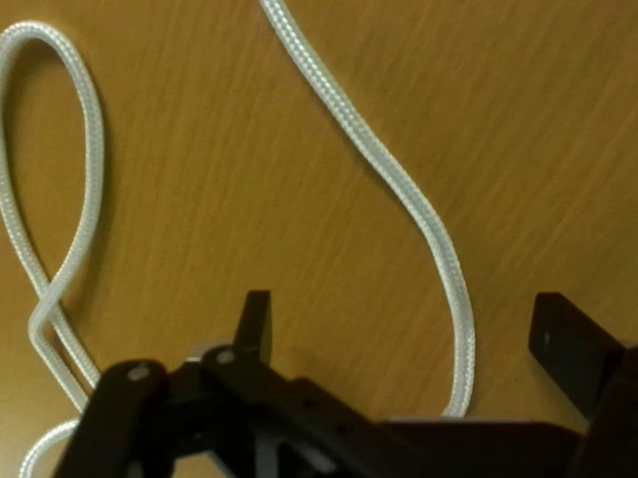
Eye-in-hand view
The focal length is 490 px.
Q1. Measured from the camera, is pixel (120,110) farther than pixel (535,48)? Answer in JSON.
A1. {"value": true}

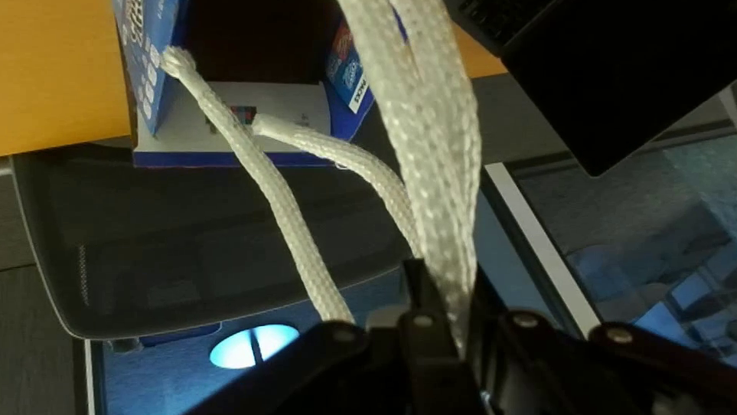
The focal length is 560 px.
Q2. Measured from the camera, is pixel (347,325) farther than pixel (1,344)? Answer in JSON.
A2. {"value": false}

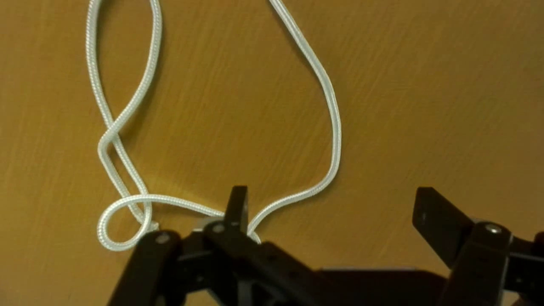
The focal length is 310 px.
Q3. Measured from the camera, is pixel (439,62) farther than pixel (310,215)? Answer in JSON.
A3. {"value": false}

